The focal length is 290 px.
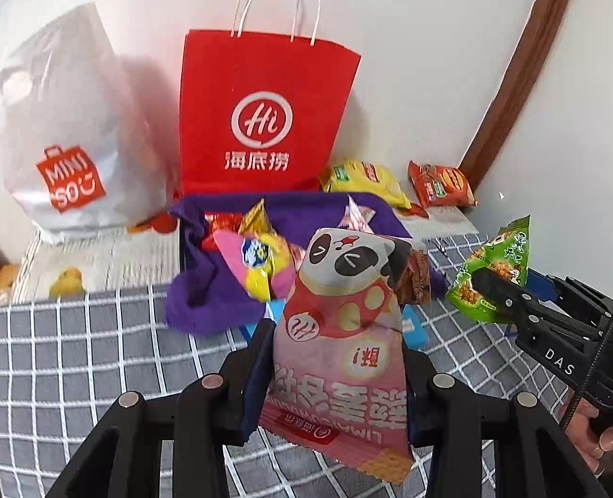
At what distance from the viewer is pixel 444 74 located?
0.477m

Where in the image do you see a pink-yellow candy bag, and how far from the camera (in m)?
(257, 265), 0.308 m

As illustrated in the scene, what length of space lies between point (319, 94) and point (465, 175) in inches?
20.97

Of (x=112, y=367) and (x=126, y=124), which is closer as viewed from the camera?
(x=112, y=367)

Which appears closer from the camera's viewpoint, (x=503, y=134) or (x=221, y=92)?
(x=221, y=92)

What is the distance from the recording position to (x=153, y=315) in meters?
0.287

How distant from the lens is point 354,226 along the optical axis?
42.9cm

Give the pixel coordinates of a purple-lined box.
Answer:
(200, 302)

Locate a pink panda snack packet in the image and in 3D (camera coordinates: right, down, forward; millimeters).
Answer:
(342,335), at (10, 25, 81)

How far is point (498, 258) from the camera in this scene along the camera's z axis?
172 millimetres

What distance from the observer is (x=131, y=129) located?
0.299 m

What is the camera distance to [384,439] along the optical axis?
67mm

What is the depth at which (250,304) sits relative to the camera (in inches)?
11.53

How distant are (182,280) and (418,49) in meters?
0.551

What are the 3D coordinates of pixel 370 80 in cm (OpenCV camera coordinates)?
(11.3, -31.1, 46.1)

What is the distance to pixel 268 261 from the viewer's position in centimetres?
31.1

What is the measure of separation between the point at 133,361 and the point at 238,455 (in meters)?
0.142

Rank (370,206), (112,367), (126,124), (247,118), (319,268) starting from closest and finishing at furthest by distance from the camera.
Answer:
(319,268) < (112,367) < (126,124) < (247,118) < (370,206)

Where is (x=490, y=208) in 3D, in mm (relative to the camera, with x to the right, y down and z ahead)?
(489, -112, 659)

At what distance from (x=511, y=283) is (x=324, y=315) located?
15.2cm

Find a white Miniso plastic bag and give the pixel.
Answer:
(68,128)
